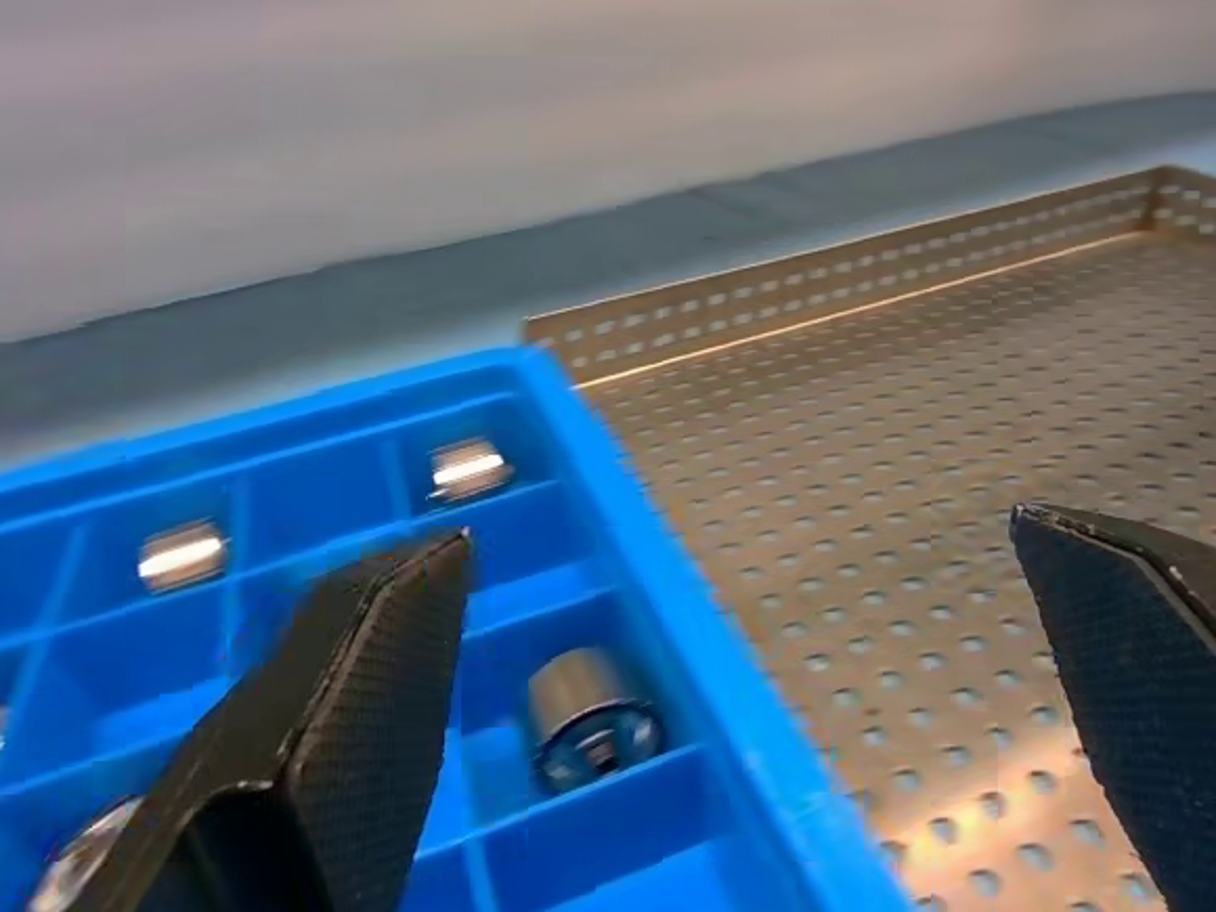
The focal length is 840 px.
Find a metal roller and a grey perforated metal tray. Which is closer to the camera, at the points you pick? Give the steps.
Metal roller: at (594, 728), depth: about 20.5 cm
Grey perforated metal tray: at (837, 416), depth: about 36.7 cm
Comparison: 20.5 < 36.7
Closer to the camera: metal roller
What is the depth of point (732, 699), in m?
0.180
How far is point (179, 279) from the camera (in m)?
0.500
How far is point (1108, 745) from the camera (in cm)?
8.5
